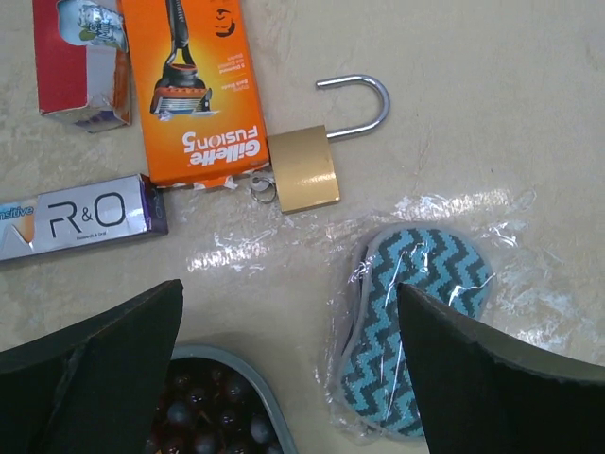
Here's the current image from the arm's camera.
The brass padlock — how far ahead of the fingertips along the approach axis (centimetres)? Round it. 17 cm
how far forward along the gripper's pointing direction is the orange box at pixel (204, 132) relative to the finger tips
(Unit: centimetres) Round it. 18 cm
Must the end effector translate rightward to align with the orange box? no
